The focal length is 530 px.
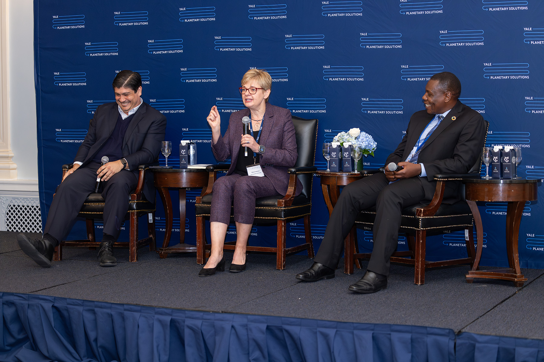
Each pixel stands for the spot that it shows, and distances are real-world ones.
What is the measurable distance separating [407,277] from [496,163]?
2.85 ft

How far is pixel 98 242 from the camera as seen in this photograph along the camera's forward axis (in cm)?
388

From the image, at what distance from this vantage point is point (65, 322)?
106 inches

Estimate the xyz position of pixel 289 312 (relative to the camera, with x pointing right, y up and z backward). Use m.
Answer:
(0.08, -0.61, -2.45)

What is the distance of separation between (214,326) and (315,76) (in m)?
2.36

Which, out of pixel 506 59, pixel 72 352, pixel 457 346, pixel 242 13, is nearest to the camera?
pixel 457 346

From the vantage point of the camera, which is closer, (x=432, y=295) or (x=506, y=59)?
(x=432, y=295)

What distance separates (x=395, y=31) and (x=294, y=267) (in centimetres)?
188

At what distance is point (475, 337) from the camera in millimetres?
2105

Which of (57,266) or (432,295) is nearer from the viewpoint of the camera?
(432,295)

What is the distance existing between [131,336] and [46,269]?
53.4 inches

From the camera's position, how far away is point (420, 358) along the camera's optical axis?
85.1 inches

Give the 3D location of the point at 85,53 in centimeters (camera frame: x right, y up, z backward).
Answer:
(-169, 116, -481)

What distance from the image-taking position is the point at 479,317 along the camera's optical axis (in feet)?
7.84

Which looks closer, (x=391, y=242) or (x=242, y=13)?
(x=391, y=242)

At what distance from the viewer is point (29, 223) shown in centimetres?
516

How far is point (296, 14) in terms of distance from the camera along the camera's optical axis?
4.16 metres

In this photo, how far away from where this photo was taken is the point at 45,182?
193 inches

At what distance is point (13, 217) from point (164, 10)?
8.32ft

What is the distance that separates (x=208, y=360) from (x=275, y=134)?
1657 millimetres

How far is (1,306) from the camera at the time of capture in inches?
110

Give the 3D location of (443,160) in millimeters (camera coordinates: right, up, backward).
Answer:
(1031, 121, -3184)

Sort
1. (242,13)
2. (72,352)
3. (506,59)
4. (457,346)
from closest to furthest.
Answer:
(457,346) → (72,352) → (506,59) → (242,13)
